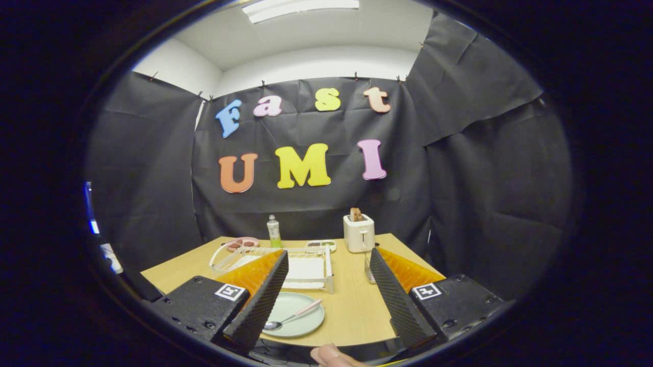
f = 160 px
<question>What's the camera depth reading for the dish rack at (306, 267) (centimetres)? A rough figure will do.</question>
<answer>54 cm</answer>
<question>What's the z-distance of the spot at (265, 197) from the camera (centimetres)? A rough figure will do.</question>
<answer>101 cm</answer>
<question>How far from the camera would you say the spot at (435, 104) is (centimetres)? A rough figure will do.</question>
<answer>74 cm</answer>
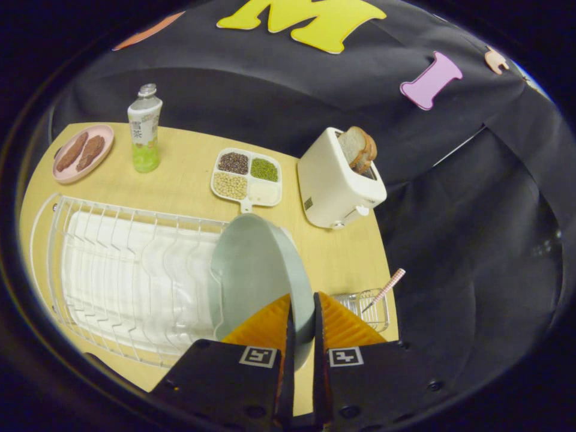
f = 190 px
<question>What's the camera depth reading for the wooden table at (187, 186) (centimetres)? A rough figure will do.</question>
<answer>38 cm</answer>
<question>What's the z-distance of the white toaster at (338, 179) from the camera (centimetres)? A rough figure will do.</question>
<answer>36 cm</answer>
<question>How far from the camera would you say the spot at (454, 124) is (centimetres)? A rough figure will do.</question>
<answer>46 cm</answer>
